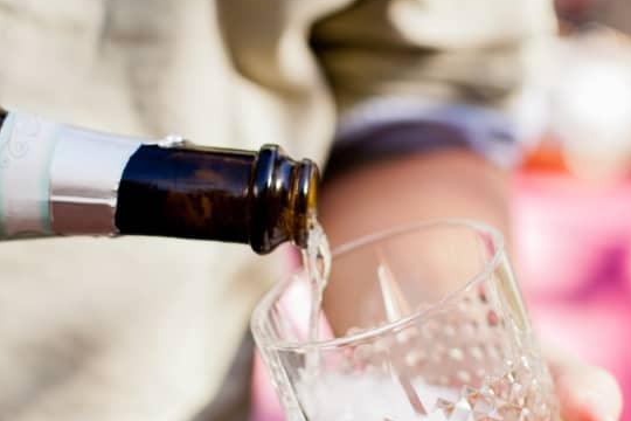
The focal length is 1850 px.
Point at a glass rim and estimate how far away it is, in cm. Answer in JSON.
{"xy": [381, 326], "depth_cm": 54.6}
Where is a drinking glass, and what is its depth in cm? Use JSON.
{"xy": [420, 394], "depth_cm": 56.9}
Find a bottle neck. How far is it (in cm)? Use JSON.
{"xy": [144, 186], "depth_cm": 51.4}
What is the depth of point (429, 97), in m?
0.687
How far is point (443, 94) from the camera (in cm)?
68.8
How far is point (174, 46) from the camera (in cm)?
59.5
